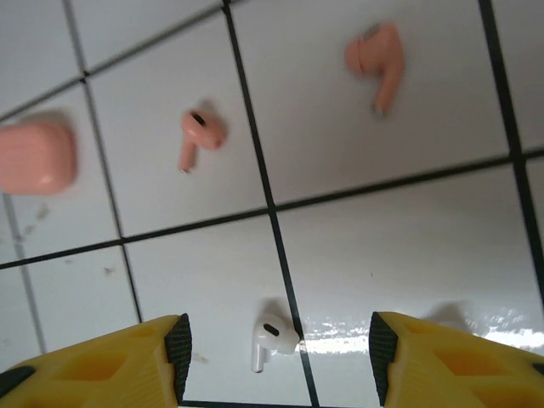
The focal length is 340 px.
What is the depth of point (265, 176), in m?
0.16
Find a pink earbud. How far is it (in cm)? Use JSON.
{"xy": [200, 136], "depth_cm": 15.9}
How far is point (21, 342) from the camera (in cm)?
24.9
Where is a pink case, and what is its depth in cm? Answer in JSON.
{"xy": [34, 157], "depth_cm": 19.5}
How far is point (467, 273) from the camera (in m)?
0.13
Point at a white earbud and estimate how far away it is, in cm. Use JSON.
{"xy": [270, 339], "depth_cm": 15.6}
